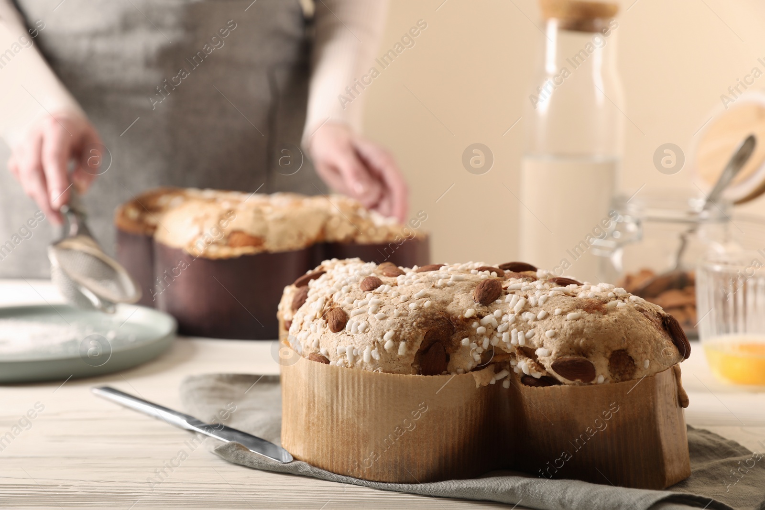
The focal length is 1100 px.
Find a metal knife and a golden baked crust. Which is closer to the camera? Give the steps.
Metal knife: pixel (196, 424), depth ~ 60.5 cm
Golden baked crust: pixel (477, 322), depth ~ 54.8 cm
Depths: 54.8 < 60.5
Closer: golden baked crust
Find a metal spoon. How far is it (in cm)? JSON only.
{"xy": [711, 200], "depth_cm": 82.5}
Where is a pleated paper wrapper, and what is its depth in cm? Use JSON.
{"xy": [484, 425], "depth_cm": 55.7}
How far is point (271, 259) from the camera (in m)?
0.816
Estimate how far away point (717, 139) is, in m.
0.981
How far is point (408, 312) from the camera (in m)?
0.550
